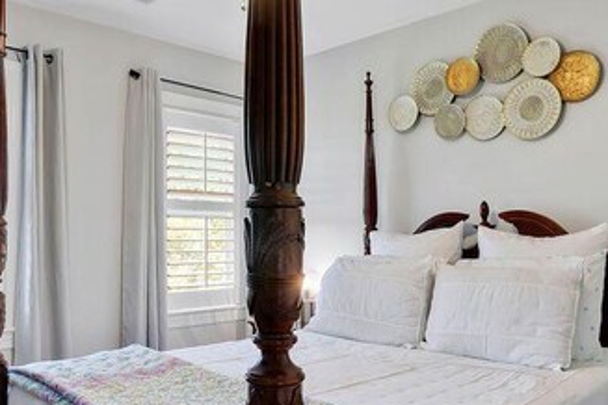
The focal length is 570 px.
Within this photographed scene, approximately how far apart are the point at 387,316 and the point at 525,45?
1.65m

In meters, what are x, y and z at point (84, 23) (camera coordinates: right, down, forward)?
(-1.36, -1.10, 3.59)

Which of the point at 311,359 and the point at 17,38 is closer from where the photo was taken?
the point at 311,359

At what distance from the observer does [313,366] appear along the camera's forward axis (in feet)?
7.78

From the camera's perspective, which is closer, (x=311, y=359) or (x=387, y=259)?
(x=311, y=359)

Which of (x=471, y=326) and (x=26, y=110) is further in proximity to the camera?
(x=26, y=110)

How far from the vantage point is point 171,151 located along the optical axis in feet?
13.2

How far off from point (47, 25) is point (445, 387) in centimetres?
300

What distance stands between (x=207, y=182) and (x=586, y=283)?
2.63m

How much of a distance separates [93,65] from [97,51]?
100mm

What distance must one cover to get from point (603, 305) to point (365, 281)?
1.15m

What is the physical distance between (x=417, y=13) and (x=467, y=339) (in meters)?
2.05

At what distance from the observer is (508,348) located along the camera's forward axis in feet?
7.83

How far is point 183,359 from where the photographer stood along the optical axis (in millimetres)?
2373

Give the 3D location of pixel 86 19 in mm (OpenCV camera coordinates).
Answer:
(-1343, -1116, 3579)

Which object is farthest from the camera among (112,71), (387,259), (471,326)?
(112,71)

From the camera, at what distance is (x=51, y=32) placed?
11.3 ft

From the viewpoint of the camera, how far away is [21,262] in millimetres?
3158

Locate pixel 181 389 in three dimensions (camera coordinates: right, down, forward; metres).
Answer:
(-0.42, 0.64, 1.90)

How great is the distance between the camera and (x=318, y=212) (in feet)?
13.8

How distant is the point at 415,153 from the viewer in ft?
12.0

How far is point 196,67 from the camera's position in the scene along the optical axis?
4185 millimetres

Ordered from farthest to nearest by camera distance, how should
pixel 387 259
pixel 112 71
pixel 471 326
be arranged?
pixel 112 71 → pixel 387 259 → pixel 471 326
